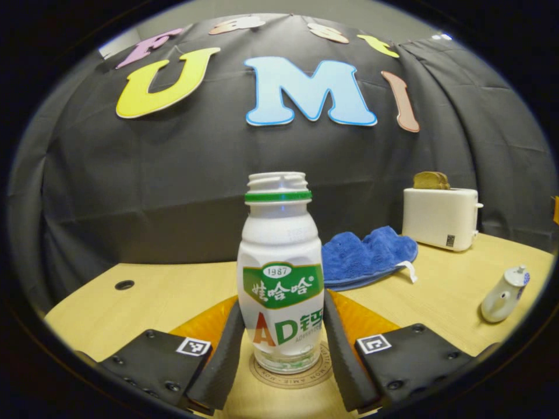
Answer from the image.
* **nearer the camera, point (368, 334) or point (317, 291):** point (368, 334)
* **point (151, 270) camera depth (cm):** 42.1
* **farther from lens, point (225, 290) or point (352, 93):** point (352, 93)
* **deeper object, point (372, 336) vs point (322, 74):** point (322, 74)
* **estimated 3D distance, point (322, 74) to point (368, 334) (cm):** 67.3
